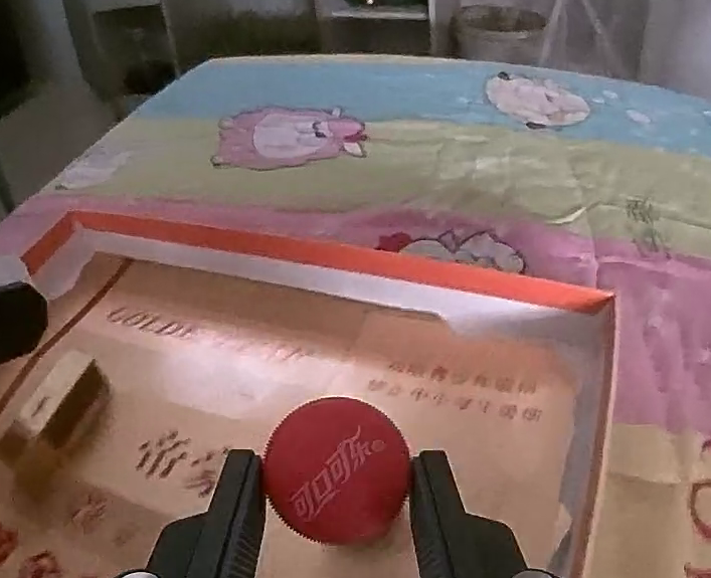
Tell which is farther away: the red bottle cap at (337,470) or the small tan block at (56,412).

small tan block

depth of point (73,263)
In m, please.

0.341

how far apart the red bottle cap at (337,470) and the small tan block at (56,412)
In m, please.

0.177

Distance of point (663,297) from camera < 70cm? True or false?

True.

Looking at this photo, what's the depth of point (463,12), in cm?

179.7

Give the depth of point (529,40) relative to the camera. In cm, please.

159.2

